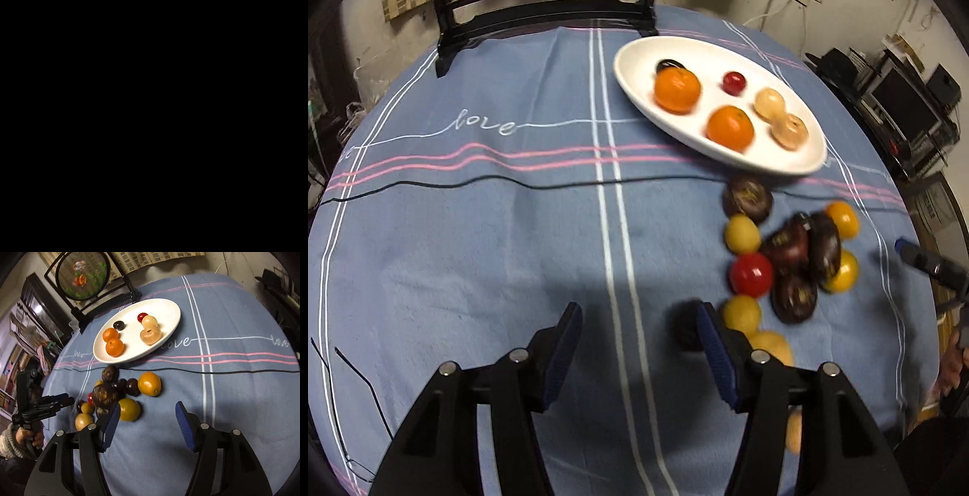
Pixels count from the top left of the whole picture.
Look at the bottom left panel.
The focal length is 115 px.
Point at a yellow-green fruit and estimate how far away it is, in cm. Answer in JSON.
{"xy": [129, 409], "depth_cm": 16.6}
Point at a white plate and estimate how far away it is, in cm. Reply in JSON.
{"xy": [165, 308], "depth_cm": 28.2}
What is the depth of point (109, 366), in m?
0.25
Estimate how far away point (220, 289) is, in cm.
24.3
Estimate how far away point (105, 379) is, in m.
0.24
